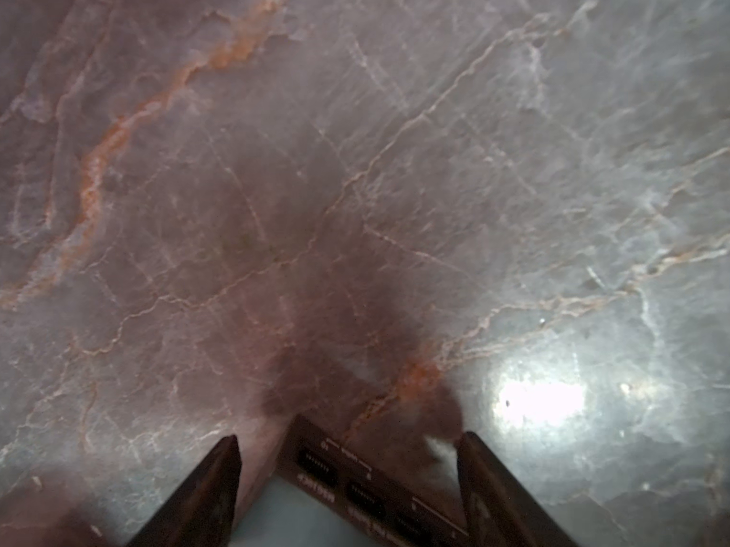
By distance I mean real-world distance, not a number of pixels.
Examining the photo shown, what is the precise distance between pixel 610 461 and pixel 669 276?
0.052 metres

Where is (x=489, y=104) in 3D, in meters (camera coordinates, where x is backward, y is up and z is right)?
(-0.081, 0.039, 0.030)

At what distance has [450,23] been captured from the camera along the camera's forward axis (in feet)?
0.255

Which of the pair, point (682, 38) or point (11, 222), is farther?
point (11, 222)

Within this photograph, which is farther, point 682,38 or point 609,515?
point 609,515

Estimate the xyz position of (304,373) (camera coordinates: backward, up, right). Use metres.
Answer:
(-0.102, -0.030, -0.019)

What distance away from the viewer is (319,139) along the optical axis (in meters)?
0.086

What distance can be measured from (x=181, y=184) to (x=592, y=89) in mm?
110

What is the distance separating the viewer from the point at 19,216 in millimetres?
99

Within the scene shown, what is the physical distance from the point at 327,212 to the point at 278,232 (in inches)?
0.62

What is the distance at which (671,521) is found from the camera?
0.100 meters

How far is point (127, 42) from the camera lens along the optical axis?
0.279 ft

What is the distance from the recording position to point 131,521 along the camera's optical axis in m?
0.123

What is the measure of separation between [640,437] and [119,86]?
175 mm

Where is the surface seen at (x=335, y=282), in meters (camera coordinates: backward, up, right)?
(-0.094, -0.002, -0.009)

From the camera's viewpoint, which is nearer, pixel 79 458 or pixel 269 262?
pixel 269 262

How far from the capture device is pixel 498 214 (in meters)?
0.086

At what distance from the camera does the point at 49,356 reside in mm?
110

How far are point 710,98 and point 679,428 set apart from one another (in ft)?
0.262

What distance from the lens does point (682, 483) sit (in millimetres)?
97
